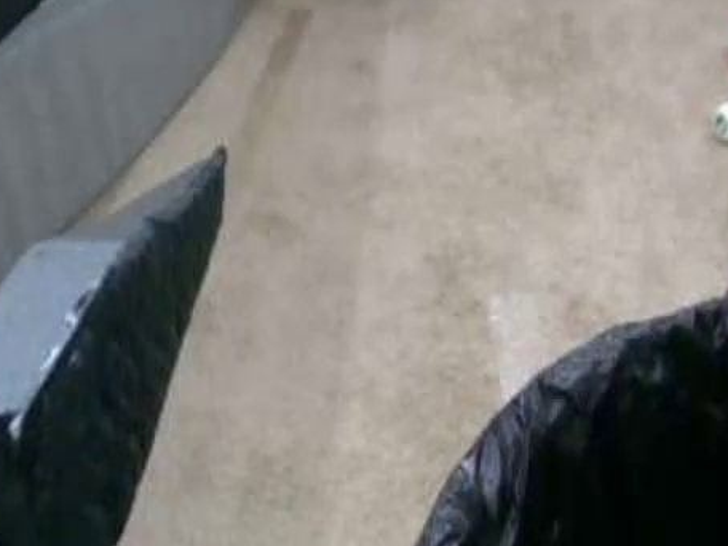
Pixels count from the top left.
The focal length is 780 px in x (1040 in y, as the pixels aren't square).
Depth of the trash bin @ (684, 522) from the viewer? Tell me briefly.
Answer: I'd say 26.5 cm.
Distance from pixel (102, 45) to the trash bin @ (684, 522)? Tell me briefly.
Answer: I get 86.1 cm.
Find the depth of pixel (102, 45). Tell me briefly.
Answer: I'd say 96.6 cm.
How far from the camera would you say pixel (559, 27) is? Tell me briefly.
Answer: 121.9 cm from the camera.
what is distance of pixel (406, 508) to the camera
Tell me briefly.
Answer: Estimated at 60.1 cm.
Which of these two is further from the camera: pixel (522, 506), pixel (537, 96)? Tell me briefly.
Answer: Pixel (537, 96) is deeper.
